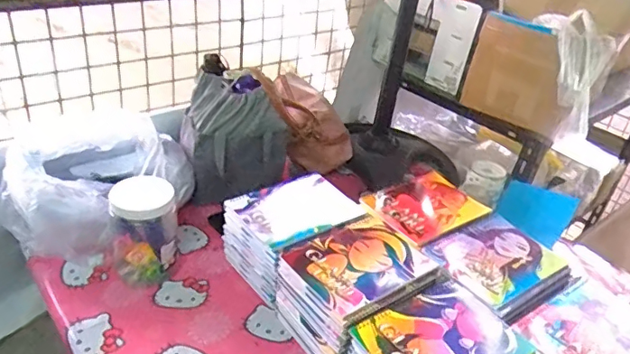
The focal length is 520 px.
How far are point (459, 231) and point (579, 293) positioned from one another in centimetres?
20.0

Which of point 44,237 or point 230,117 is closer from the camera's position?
point 44,237

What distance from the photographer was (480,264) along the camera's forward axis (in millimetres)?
810

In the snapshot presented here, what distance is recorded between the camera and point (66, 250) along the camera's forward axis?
0.876 metres

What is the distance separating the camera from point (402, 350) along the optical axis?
648 millimetres

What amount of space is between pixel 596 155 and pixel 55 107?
1492 mm

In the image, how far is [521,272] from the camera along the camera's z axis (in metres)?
0.804

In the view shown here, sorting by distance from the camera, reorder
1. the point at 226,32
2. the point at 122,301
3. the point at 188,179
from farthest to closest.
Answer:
the point at 226,32 → the point at 188,179 → the point at 122,301

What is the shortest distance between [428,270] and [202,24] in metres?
0.657

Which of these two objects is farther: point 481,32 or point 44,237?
point 481,32

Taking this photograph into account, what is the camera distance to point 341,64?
137.2cm

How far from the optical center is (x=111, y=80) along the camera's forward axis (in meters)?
0.980

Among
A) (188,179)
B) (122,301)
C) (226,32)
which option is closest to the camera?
(122,301)

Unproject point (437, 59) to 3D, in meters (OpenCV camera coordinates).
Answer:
(0.302, -0.291, 1.275)

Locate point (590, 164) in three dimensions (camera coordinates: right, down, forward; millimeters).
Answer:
(852, -38, 1596)

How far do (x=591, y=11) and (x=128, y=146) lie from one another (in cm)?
96.0

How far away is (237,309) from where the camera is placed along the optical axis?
0.825 meters

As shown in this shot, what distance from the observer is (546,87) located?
3.575 feet

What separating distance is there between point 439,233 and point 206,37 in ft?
2.011

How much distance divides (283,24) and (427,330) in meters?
0.784

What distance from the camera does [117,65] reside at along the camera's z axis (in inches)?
38.33

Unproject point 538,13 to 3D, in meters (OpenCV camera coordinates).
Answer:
(0.477, -0.348, 1.102)

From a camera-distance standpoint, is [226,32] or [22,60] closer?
[22,60]
